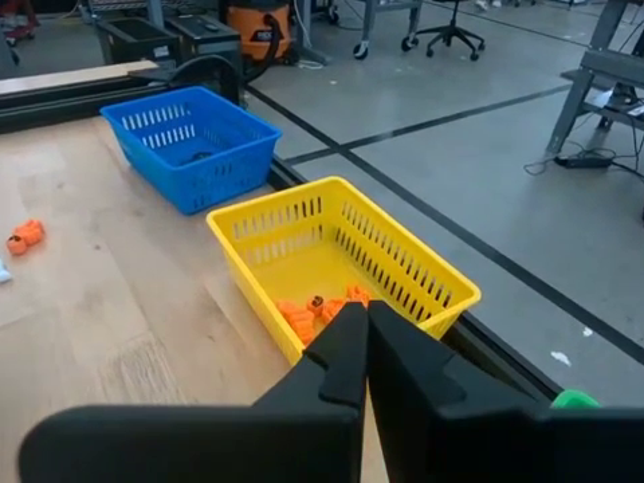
Q: What's the z-distance of the yellow slotted plastic bin at (405, 262) from the camera?
[A] 54.2 centimetres
[B] 99.2 centimetres
[C] 29.7 centimetres
[D] 16.2 centimetres
A: C
Q: For this image, determine the depth of the blue slotted plastic bin at (191, 141).
[A] 79.9 centimetres
[B] 130.8 centimetres
[C] 48.8 centimetres
A: C
Q: I want the one farther from the camera, the surface at (558, 136) or the surface at (476, 389).
[A] the surface at (476, 389)
[B] the surface at (558, 136)
A: B
Q: Length of the straight line joining the yellow slotted plastic bin at (405, 262) and the blue slotted plastic bin at (191, 141)?
[A] 4.9 centimetres
[B] 9.0 centimetres
[C] 16.6 centimetres
[D] 30.7 centimetres
A: D
